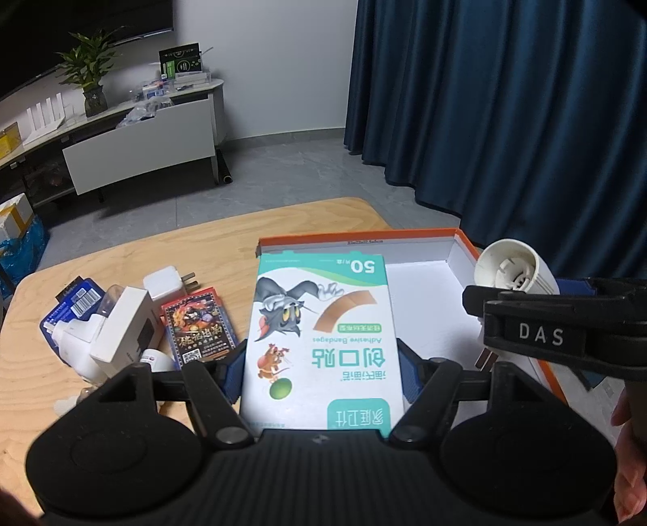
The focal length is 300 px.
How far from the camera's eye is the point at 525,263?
160mm

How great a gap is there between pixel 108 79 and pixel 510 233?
1.796m

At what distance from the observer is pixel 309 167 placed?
138.2 centimetres

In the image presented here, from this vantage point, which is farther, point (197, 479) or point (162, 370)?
point (162, 370)

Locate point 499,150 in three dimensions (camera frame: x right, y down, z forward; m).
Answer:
(0.546, -0.393, 0.763)

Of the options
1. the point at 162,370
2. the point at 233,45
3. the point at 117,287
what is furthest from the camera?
the point at 233,45

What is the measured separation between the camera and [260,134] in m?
1.505

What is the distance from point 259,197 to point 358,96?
0.718 m

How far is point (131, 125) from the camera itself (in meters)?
0.790

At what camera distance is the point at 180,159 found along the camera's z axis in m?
0.978

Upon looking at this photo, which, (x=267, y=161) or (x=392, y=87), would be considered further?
(x=267, y=161)

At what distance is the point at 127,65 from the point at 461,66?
1.422 metres

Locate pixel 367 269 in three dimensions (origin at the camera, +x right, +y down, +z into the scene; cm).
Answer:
(2.2, -0.4, 15.0)

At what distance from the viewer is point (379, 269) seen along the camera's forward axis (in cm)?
15.0

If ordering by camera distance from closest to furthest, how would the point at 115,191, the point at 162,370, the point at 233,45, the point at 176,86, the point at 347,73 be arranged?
the point at 162,370 < the point at 176,86 < the point at 233,45 < the point at 115,191 < the point at 347,73

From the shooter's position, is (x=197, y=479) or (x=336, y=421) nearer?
(x=197, y=479)

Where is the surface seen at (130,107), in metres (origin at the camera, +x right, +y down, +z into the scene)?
(-0.734, -0.642, 0.831)

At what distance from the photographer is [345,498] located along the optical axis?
1.65 inches

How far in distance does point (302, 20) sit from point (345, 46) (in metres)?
0.286

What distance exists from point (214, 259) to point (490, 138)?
0.922 meters

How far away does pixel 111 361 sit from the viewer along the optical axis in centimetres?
17.7

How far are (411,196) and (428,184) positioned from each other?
0.129m

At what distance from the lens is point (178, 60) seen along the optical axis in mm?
958
